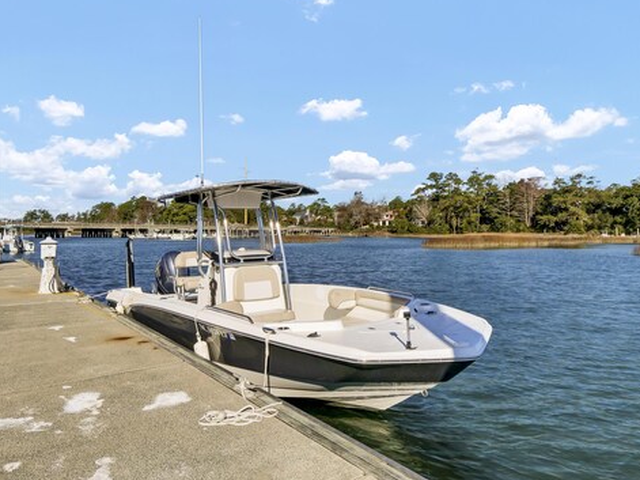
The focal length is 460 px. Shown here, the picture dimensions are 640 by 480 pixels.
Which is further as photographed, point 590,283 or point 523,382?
point 590,283

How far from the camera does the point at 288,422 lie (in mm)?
3982

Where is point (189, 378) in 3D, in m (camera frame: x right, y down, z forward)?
(-1.45, 1.54, 5.06)

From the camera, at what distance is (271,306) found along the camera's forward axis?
743cm

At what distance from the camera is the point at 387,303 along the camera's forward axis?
279 inches

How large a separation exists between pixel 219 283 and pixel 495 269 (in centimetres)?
2499

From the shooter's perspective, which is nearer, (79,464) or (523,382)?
(79,464)

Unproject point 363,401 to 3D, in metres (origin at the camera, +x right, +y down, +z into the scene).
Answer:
(0.51, 1.93, 5.56)

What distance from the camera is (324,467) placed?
321cm

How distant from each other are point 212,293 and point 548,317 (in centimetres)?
1055

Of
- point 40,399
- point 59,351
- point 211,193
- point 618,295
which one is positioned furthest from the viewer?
point 618,295

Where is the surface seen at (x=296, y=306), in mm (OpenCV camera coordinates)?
(-429, 1201, 8288)

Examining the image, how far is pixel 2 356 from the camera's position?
5.78m

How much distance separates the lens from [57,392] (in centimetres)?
458

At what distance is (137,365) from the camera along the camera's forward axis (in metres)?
5.53

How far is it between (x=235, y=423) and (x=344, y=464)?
3.60 ft

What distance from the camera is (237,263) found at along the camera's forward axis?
24.2ft

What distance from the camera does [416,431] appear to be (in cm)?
615

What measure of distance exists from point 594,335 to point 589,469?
285 inches

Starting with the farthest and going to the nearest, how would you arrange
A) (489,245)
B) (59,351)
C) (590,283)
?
(489,245) → (590,283) → (59,351)

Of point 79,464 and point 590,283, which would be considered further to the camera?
point 590,283

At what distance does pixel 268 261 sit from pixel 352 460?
4634 millimetres

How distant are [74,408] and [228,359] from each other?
86.9 inches
